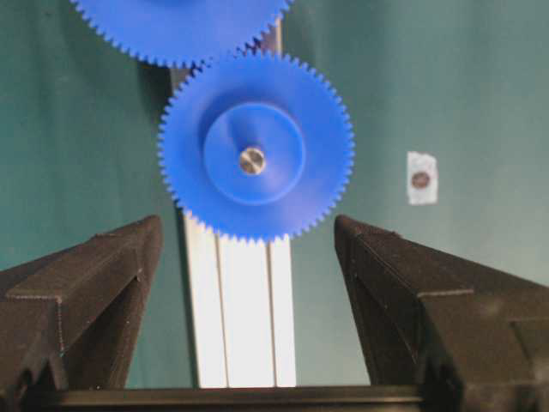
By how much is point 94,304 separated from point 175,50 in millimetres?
186

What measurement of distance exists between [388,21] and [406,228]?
0.126 m

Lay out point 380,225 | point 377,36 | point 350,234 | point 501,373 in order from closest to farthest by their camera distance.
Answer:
point 501,373
point 350,234
point 377,36
point 380,225

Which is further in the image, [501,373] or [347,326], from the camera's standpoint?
[347,326]

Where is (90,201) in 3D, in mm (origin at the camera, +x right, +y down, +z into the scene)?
(-111, -1, 349)

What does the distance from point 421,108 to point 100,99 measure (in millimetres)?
194

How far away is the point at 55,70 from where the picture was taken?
0.328m

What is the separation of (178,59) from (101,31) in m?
0.041

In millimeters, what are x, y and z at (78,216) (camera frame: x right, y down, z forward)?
(-120, 9, 352)

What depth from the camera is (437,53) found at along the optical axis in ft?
1.040

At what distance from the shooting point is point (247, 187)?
218 mm

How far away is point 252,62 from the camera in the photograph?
21.9cm

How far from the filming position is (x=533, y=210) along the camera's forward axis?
0.340m

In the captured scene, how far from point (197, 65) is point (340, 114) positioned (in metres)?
0.087

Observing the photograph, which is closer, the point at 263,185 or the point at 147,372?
the point at 263,185

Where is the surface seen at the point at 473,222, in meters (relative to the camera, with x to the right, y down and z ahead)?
(0.132, 0.013, 0.344)

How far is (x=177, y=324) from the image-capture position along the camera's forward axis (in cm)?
36.9

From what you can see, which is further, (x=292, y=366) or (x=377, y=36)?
(x=292, y=366)

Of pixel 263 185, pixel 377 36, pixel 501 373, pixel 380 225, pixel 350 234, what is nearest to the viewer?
pixel 501 373

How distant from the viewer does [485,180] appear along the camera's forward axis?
1.103 ft

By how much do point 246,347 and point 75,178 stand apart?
0.498 ft

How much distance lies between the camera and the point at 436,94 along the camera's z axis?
1.061ft

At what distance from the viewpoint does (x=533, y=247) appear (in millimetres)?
347
